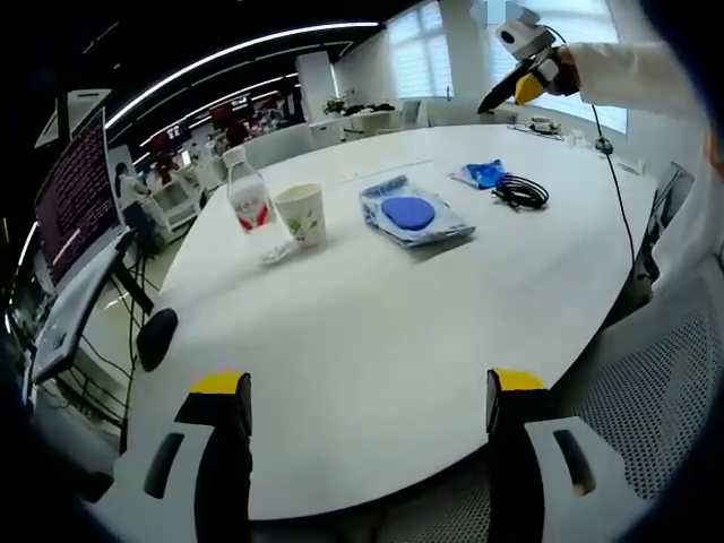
straight-line distance the surface at x=369, y=114 to the surface at x=411, y=368 (inches)	140.7
the surface at x=543, y=411 depth (from camera) (inches)	2.2
camera depth of the surface at x=411, y=368 (inches)	7.4
dist the surface at x=445, y=143 to the surface at x=543, y=411 (inches)	36.8
the surface at x=182, y=368 depth estimate (inches)	8.2
